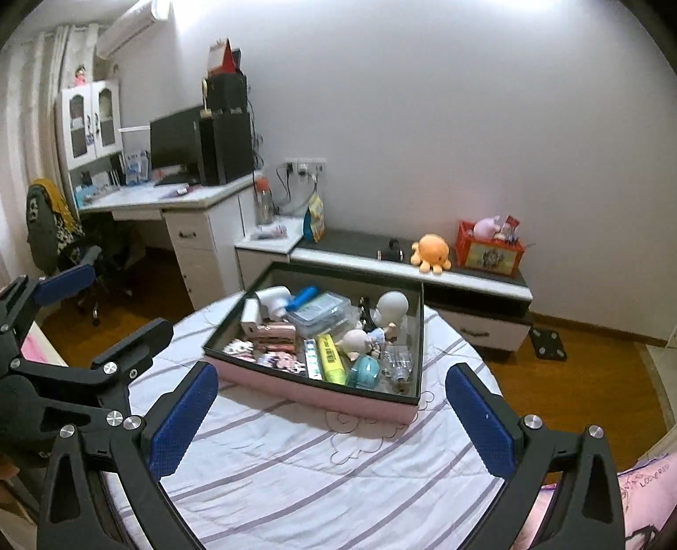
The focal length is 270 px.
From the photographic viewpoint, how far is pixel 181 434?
0.069 metres

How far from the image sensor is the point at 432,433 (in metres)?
0.273

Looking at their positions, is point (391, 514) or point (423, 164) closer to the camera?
point (391, 514)

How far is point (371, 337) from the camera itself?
0.357 meters

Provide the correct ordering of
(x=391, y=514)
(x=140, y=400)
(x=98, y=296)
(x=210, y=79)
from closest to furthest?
(x=391, y=514) < (x=140, y=400) < (x=210, y=79) < (x=98, y=296)

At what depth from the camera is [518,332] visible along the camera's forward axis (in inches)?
43.44

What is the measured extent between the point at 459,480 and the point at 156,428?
0.306 meters

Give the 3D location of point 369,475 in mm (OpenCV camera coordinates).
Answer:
(35, 214, 232)

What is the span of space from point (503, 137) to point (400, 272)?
34.51 inches

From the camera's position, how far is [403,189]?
1327 millimetres

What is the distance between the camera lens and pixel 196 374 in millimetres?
90

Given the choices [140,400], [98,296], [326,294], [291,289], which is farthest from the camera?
[98,296]

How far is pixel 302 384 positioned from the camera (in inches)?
11.46

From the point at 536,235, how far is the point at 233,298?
151.8 cm

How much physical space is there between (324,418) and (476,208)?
132.2 centimetres

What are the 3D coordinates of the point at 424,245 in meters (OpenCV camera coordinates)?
(0.382, -0.135, 1.169)

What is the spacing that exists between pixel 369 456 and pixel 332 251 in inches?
43.33

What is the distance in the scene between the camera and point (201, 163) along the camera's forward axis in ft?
3.760

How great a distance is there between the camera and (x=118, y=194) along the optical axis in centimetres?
141.9

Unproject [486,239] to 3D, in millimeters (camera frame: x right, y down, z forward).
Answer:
(694, -171, 1140)

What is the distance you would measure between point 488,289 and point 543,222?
1.958ft

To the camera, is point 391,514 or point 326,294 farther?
point 326,294

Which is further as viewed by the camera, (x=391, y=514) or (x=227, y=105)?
(x=227, y=105)
